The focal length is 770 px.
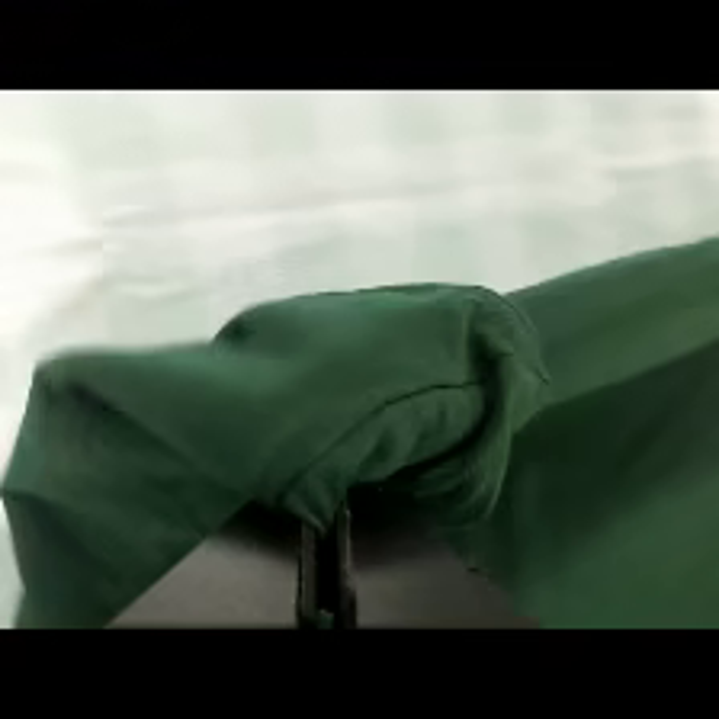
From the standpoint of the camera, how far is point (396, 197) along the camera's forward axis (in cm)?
36.2

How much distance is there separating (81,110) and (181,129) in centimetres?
3.9

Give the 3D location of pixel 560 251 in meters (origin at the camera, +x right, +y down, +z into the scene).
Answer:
(0.121, -0.065, 0.416)

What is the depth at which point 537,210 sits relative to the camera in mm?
410

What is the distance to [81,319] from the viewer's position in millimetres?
282

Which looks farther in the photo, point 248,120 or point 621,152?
point 621,152

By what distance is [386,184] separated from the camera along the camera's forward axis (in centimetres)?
35.9

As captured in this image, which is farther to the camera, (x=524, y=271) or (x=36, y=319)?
(x=524, y=271)

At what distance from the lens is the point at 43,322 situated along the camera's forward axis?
0.903 ft

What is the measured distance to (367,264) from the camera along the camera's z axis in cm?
35.0

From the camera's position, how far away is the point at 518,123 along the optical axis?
40.7 cm

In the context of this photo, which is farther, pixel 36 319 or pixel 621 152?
pixel 621 152

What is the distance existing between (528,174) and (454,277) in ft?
0.26

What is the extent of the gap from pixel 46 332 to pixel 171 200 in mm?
72

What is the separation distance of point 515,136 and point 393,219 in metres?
0.10

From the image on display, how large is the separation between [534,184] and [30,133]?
0.25 metres

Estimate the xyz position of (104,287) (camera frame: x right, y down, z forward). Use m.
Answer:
(-0.086, -0.032, 0.288)

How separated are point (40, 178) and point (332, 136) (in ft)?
0.42

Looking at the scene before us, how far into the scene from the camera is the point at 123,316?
0.953 ft

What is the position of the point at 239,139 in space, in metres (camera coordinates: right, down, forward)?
(-0.040, -0.097, 0.322)

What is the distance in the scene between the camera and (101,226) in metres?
0.29
